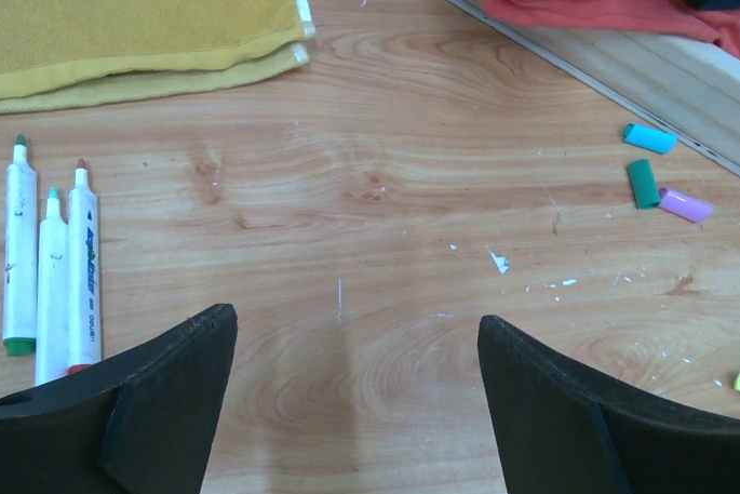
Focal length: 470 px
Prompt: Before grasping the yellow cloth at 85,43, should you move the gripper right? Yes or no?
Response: no

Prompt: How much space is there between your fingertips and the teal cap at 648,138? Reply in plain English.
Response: About 25.6 cm straight-line.

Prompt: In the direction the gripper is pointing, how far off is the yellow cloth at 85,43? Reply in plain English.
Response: Approx. 16.9 cm.

